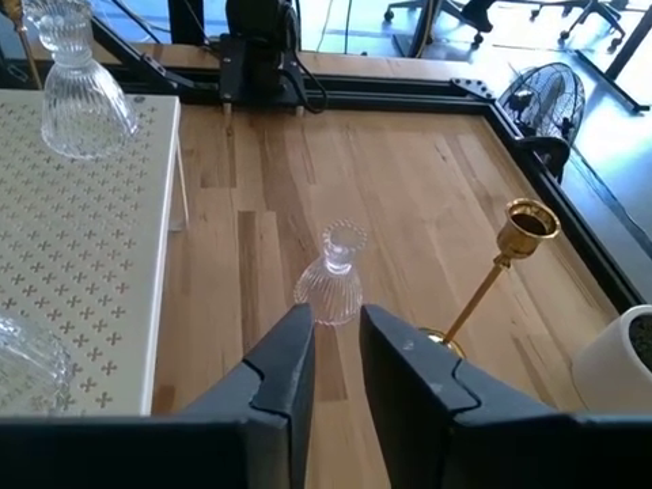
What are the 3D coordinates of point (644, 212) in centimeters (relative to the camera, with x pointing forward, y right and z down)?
(215.4, 151.1, -15.2)

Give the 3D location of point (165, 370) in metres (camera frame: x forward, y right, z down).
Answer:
(0.371, -0.140, 0.109)

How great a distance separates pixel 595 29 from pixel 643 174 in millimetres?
1938

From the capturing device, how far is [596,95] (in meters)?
2.928

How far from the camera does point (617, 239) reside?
1.985 m

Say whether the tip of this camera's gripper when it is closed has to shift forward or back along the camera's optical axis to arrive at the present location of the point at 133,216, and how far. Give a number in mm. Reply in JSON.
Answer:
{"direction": "forward", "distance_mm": 165}

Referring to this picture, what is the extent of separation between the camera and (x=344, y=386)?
39.0 cm

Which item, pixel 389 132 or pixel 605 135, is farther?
pixel 605 135

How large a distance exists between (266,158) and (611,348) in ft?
1.414

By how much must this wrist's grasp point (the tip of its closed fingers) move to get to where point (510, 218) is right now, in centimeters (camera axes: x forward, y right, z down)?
(17.0, 11.0, -3.6)

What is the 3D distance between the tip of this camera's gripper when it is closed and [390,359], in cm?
2.9

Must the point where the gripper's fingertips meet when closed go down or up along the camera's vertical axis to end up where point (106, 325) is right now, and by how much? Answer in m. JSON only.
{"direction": "down", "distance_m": 0.024}

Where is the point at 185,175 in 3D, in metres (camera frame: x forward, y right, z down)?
(0.536, -0.175, -0.085)

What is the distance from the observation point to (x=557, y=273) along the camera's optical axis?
0.524 metres

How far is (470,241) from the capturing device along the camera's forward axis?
0.538 metres

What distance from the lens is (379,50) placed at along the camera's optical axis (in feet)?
9.262

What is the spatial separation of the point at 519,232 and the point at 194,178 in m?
0.390

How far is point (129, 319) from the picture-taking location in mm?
228

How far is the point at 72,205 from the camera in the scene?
272 mm

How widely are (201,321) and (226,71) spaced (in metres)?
0.426

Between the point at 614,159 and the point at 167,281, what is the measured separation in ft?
8.775

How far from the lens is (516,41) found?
10.750 feet

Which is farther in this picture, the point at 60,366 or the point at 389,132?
the point at 389,132

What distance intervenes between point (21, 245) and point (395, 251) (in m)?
0.367

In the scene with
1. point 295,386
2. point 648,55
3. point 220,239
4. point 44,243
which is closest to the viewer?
point 295,386

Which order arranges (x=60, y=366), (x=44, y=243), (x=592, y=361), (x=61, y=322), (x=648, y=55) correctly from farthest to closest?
(x=648, y=55) > (x=592, y=361) > (x=44, y=243) > (x=61, y=322) > (x=60, y=366)

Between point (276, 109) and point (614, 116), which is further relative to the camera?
point (614, 116)
